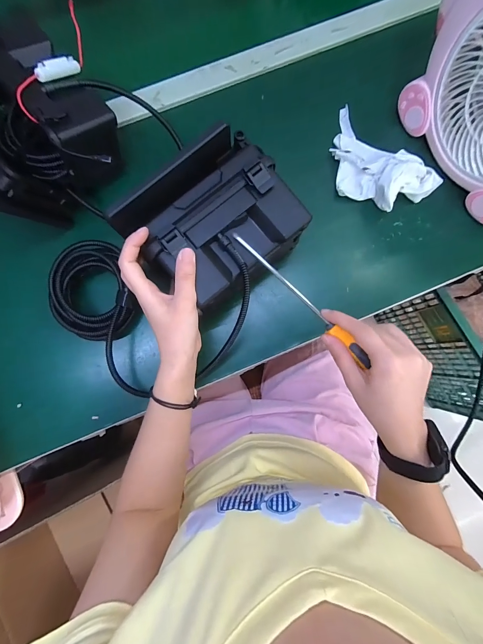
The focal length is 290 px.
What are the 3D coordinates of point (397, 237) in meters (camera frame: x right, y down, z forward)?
(0.224, -0.121, 0.415)

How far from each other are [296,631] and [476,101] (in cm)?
52.2

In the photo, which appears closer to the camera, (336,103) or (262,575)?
(262,575)

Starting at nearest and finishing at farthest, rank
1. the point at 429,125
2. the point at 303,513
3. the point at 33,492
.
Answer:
the point at 303,513
the point at 429,125
the point at 33,492

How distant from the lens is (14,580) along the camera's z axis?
82.4 centimetres

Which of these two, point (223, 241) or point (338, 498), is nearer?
point (338, 498)

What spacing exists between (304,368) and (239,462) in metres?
0.216

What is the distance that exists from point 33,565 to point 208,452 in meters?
0.881

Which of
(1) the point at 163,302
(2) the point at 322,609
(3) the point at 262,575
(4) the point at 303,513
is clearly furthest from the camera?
(1) the point at 163,302

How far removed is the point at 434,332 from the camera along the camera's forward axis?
2.753 ft

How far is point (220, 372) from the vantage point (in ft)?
1.301

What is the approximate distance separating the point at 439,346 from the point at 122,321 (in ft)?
2.858

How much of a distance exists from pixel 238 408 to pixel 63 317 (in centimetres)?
30.8

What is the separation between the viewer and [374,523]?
0.778 ft

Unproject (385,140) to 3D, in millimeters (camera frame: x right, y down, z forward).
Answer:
(221, -277, 444)

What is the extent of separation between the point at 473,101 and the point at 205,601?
54.9 cm

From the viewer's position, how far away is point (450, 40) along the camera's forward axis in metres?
0.334

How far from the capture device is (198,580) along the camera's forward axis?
20.1cm

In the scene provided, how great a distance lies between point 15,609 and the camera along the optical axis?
810mm

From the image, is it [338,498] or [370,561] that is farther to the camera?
[338,498]

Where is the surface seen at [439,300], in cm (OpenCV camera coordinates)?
(50.1, -5.5, 73.2)

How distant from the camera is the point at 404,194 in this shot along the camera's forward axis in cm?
41.3

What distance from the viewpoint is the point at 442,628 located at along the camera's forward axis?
0.171 metres
